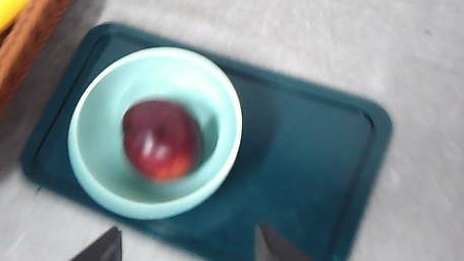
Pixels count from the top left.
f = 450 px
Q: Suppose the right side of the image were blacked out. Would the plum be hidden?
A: No
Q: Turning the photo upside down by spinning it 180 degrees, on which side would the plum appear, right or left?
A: Right
